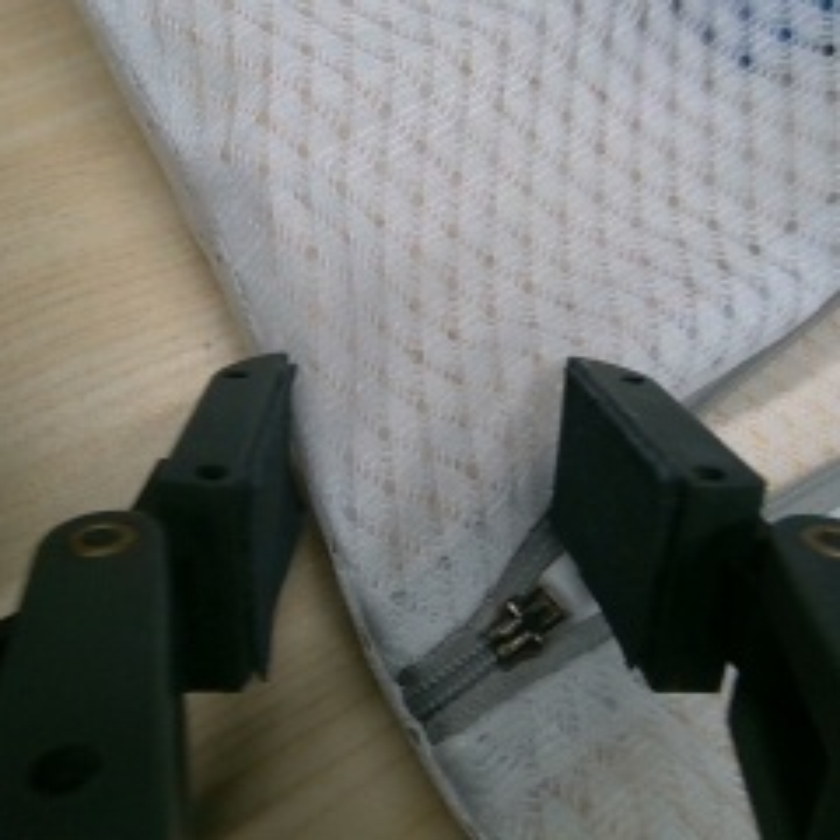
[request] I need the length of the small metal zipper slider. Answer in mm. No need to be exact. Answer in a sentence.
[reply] At its longest, the small metal zipper slider measures roughly 10 mm.
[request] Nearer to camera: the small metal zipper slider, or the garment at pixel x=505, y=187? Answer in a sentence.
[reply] Of the small metal zipper slider and the garment at pixel x=505, y=187, nearest the camera position is the small metal zipper slider.
